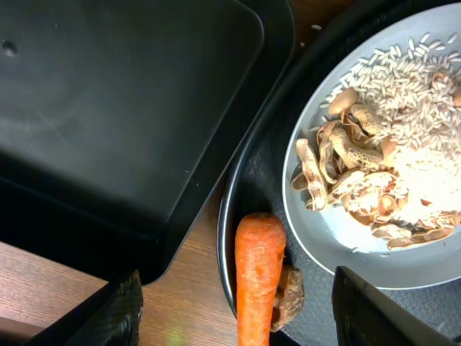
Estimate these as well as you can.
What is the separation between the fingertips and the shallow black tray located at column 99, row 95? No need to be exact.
15 centimeters.

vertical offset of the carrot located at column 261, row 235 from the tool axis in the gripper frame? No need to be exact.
5 centimeters down.

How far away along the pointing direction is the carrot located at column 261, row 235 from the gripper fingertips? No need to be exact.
9 centimeters.

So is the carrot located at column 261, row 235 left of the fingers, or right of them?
Right.

